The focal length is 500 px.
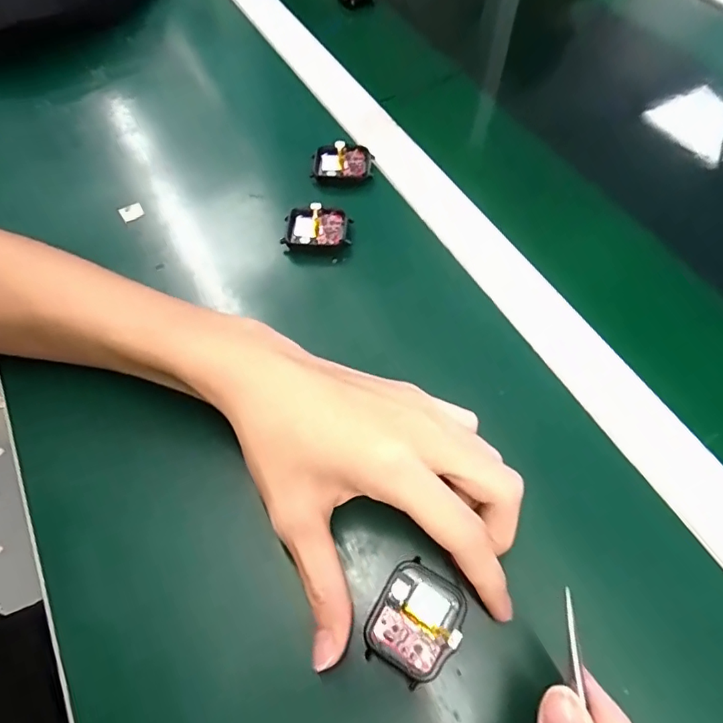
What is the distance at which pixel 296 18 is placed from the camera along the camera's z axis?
64.2cm

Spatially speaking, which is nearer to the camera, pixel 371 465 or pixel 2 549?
pixel 371 465

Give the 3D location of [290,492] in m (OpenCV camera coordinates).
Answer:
(-0.032, 0.060, 0.229)

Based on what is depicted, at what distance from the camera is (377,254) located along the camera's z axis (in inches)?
28.79

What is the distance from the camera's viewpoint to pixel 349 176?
379 mm

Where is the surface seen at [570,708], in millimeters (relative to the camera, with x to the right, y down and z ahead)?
(74, 122, 176)

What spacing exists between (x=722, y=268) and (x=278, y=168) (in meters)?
1.11

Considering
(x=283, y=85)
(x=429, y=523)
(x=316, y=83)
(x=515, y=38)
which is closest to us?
(x=429, y=523)

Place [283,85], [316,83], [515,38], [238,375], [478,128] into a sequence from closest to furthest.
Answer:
1. [238,375]
2. [283,85]
3. [316,83]
4. [478,128]
5. [515,38]

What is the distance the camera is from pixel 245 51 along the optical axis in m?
0.60

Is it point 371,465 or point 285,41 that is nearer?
point 371,465

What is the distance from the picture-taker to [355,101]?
32.43 inches

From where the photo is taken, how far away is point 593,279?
4.390 ft

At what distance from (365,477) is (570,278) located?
4.162ft

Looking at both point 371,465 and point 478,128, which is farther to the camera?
point 478,128

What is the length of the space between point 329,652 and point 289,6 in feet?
2.32

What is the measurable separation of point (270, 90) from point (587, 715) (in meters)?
0.71

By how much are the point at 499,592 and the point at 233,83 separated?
0.61m

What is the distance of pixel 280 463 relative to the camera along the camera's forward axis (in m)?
0.23

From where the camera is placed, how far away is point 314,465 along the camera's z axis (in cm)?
22.7

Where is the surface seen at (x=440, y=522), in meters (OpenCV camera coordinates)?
(0.034, 0.069, 0.213)

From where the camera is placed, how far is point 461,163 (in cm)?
99.7

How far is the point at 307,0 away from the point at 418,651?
714mm
